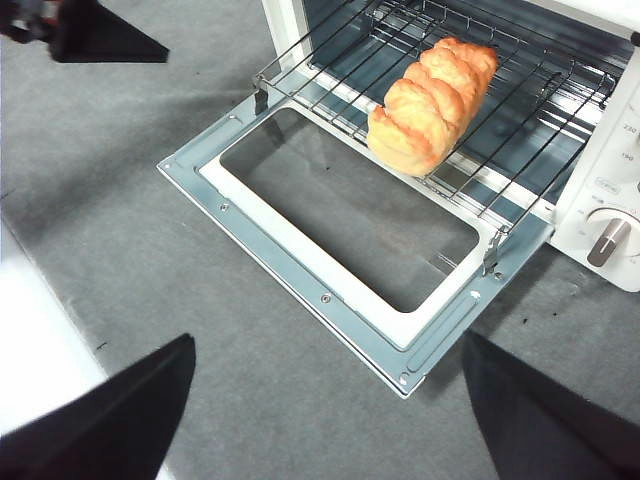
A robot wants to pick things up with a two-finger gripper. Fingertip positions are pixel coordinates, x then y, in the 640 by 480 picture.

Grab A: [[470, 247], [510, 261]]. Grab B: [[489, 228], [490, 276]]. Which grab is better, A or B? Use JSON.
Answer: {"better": "B", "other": "blocked"}

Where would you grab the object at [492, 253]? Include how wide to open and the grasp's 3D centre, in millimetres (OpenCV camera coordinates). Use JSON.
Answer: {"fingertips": [[485, 217], [497, 289]], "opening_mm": 57, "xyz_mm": [114, 9, 315]}

